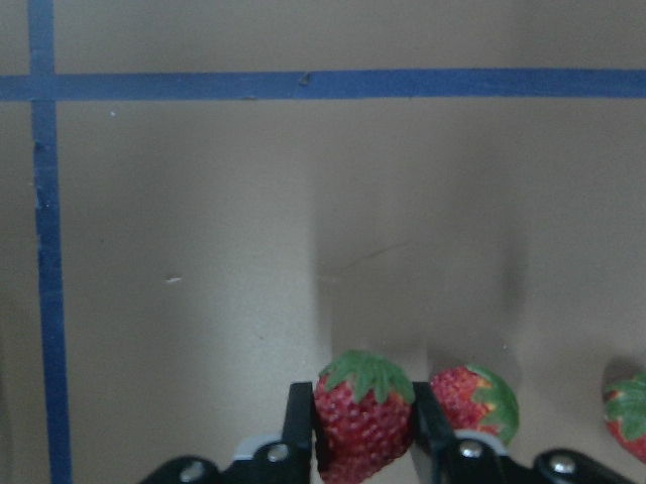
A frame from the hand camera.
Q: What move do the gripper fingers need, in their own frame, to reach the strawberry located at [364, 395]?
A: right: 0 mm, up: 13 mm and back: 17 mm
